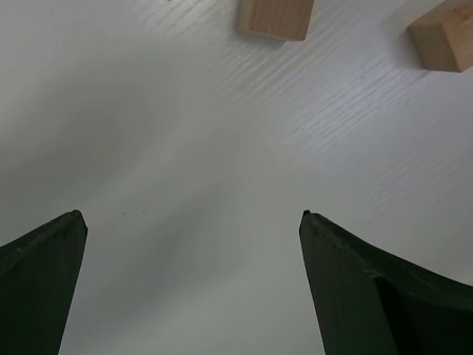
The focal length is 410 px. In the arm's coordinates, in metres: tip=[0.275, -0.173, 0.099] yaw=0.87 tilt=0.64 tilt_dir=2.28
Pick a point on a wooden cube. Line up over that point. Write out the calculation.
Wooden cube: at (456, 33)
Where the gripper would land: (177, 164)
Error right in the picture ≈ 0.145 m
Error up in the picture ≈ 0.071 m
Picture right, in the arm's axes = (cos(yaw), sin(yaw)) = (cos(0.87), sin(0.87)) = (0.645, 0.764)
Picture up, in the arm's axes = (-sin(yaw), cos(yaw)) = (-0.764, 0.645)
Move = error right × picture right + error up × picture up = 0.145 × (0.645, 0.764) + 0.071 × (-0.764, 0.645) = (0.039, 0.157) m
Target = tip + move = (0.275, -0.173) + (0.039, 0.157) = (0.314, -0.016) m
Length of the move = √(0.039² + 0.157²) = 0.162 m
Lined up before moving (within 0.02 m)? 0.162 ≥ 0.02, so no
